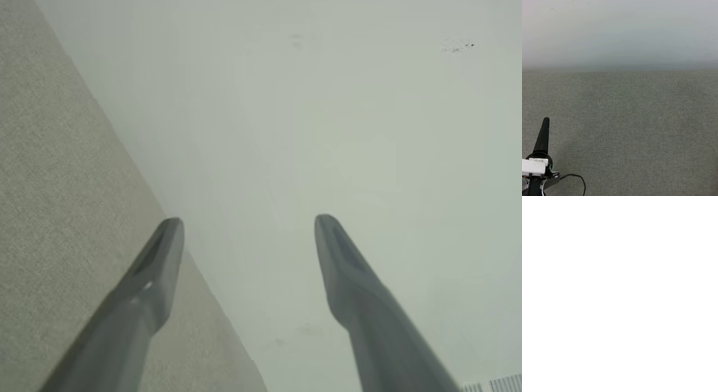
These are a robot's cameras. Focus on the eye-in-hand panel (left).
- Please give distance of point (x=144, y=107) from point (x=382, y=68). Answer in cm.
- 40 cm
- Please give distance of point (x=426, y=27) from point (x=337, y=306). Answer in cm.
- 57 cm
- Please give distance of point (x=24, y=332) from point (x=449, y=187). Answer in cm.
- 73 cm
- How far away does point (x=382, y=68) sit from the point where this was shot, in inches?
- 22 in
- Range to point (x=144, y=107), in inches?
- 22 in
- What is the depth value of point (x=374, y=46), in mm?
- 527 mm
